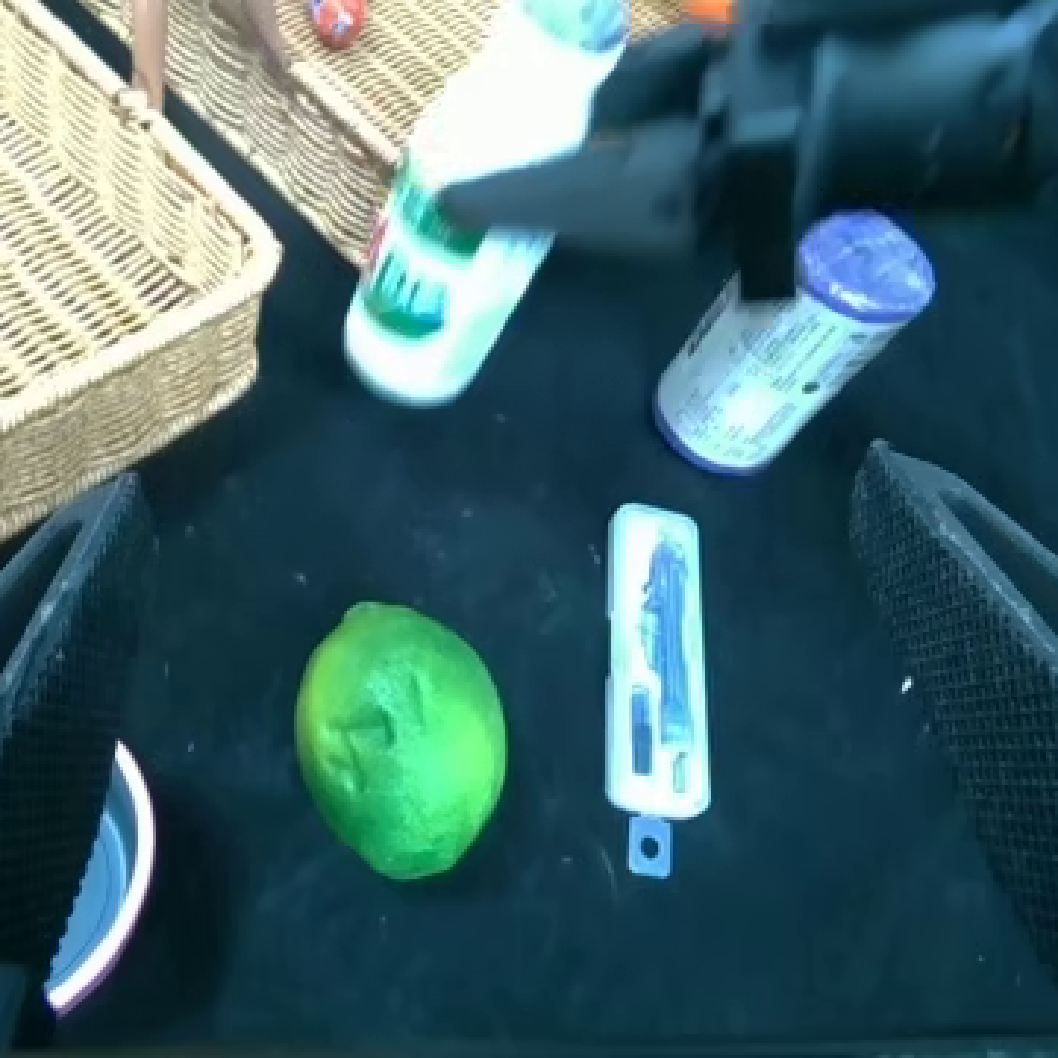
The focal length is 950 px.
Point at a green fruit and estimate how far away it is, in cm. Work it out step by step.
Position in the image: (401, 736)
Endpoints: (401, 606), (401, 880)
Span in the image = 880 - 606 = 274 px
Physical span ≈ 8.1 cm
Depth = focal length × physical span / span in the image = 950 × 8.1 / 274 = 28.1 cm
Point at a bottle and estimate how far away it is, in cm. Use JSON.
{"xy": [430, 318], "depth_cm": 30.4}
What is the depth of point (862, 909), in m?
0.345
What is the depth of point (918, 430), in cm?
48.2
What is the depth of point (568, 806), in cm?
33.8
